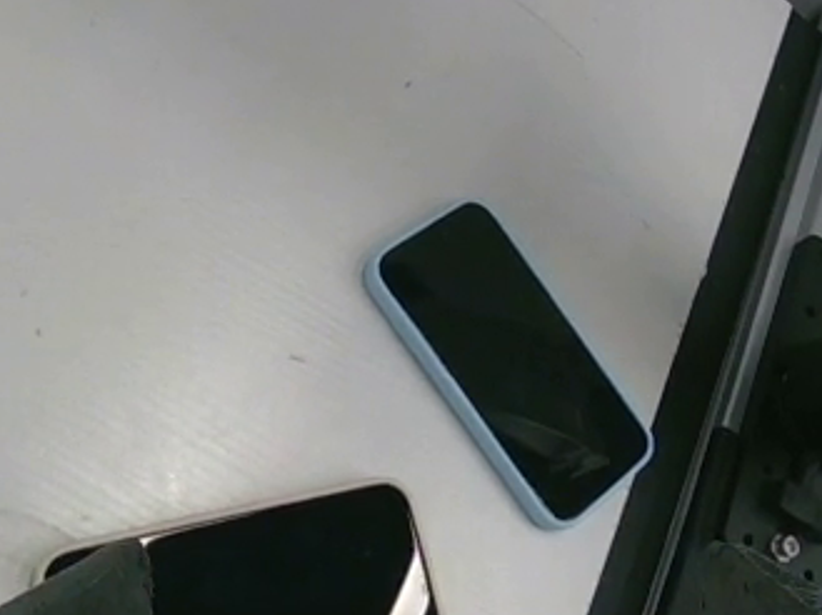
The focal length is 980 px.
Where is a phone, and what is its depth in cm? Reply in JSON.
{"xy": [465, 301], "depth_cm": 44.1}
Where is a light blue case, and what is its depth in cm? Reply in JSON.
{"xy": [383, 298], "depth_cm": 42.8}
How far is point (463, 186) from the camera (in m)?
0.47
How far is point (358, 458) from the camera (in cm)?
41.4
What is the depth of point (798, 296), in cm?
53.1
